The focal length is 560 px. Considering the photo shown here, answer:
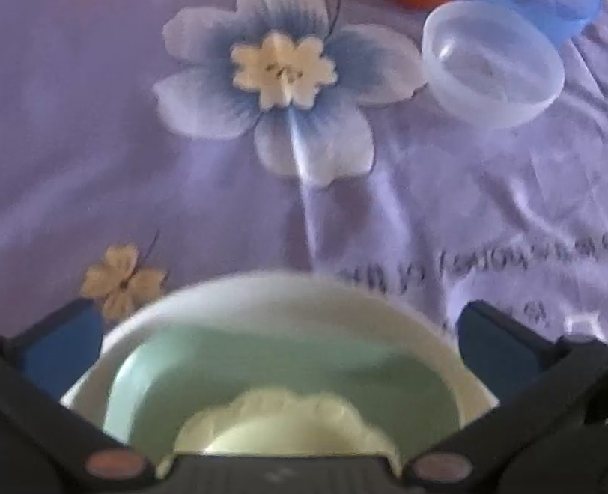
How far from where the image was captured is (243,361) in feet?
0.757

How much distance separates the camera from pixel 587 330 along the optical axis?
0.264 meters

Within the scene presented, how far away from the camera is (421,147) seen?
31.1 centimetres

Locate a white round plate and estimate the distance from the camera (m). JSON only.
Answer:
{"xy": [272, 296], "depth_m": 0.240}

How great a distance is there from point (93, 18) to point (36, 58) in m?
0.051

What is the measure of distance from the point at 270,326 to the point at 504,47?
9.95 inches

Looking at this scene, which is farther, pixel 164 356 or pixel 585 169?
pixel 585 169

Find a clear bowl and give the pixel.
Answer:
[493,63]

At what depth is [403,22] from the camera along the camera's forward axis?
14.28 inches

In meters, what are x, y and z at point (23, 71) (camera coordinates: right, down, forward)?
(-0.179, -0.108, 0.309)

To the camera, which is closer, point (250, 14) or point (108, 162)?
point (108, 162)

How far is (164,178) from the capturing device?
0.932 ft

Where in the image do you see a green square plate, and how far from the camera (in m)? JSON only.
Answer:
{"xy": [272, 366], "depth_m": 0.231}

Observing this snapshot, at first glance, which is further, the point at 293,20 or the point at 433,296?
the point at 293,20

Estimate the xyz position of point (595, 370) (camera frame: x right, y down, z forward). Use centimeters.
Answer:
(5.0, 2.3, 8.5)

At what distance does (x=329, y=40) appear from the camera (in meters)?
0.347

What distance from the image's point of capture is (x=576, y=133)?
330mm

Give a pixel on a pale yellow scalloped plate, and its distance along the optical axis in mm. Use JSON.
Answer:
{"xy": [287, 418], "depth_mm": 220}

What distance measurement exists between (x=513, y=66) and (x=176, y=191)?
0.241 meters

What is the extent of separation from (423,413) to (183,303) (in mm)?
111

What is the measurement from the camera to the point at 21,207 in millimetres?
266
